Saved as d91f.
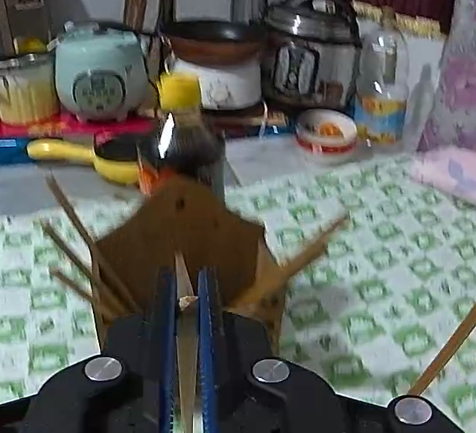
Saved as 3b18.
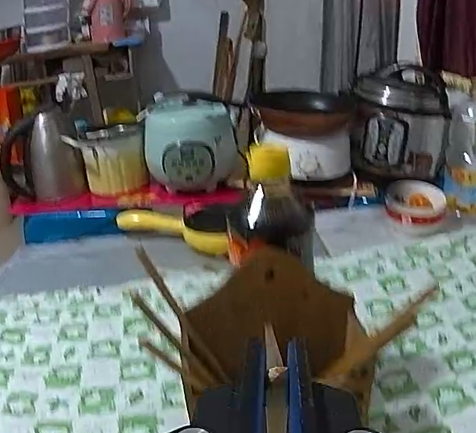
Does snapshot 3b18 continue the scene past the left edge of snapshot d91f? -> Yes
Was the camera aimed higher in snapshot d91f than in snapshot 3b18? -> No
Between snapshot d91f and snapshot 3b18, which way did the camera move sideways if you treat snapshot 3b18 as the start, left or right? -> Right
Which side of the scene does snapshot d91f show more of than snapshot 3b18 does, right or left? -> Right
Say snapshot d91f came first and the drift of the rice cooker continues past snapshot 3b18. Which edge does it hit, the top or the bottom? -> The bottom
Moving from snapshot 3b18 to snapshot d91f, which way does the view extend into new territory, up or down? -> Down
